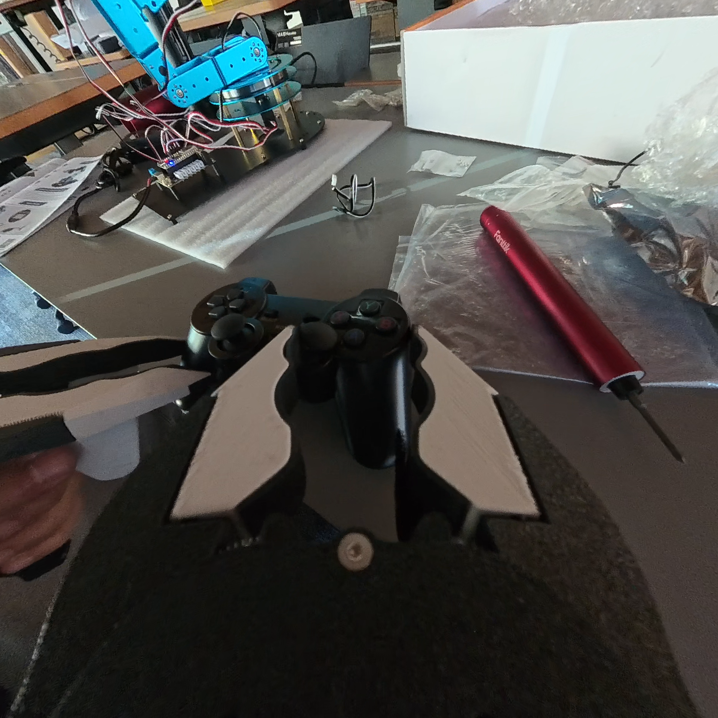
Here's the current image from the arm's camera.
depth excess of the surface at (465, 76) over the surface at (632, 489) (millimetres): 172
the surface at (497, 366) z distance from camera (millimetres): 176
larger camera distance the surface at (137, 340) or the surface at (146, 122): surface at (146, 122)
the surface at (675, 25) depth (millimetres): 197
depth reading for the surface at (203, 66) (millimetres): 340
